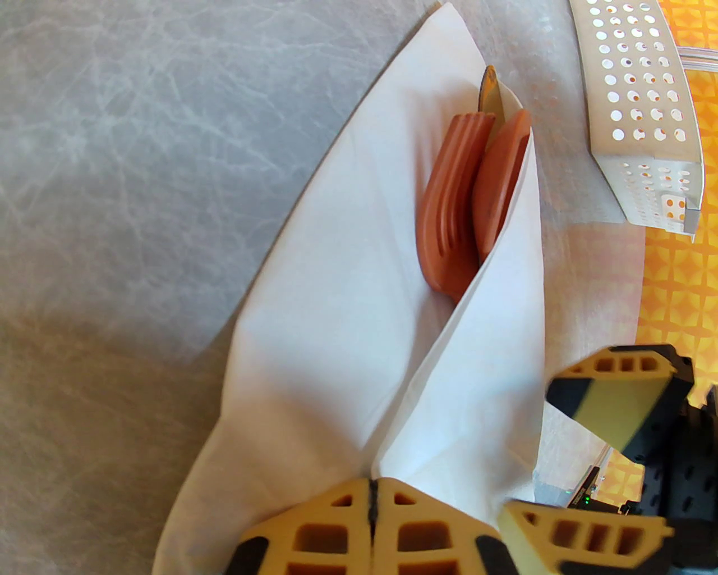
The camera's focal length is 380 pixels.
How far back from the lens is the spot at pixel (384,513)?
A: 6.9 centimetres B: 2.4 centimetres C: 4.1 centimetres D: 11.7 centimetres
A
How far away from the viewer does the spot at pixel (487,269) sit?
A: 3.1 centimetres B: 9.3 centimetres C: 1.8 centimetres D: 5.3 centimetres
B
What depth would a depth sensor at the camera report for the spot at pixel (396,126)?
A: 20.9 centimetres B: 13.2 centimetres C: 33.1 centimetres D: 8.3 centimetres
D
I want to know how far the spot at pixel (91,351) is from the camera.
A: 1.2 centimetres B: 4.7 centimetres C: 3.0 centimetres D: 1.9 centimetres
B
Work out how far the spot at pixel (576,237) is from the camera's viewpoint.
A: 9.9 centimetres B: 18.4 centimetres C: 5.3 centimetres
B
depth of the spot at pixel (348,178)
A: 1.8 centimetres B: 7.6 centimetres C: 3.7 centimetres
B
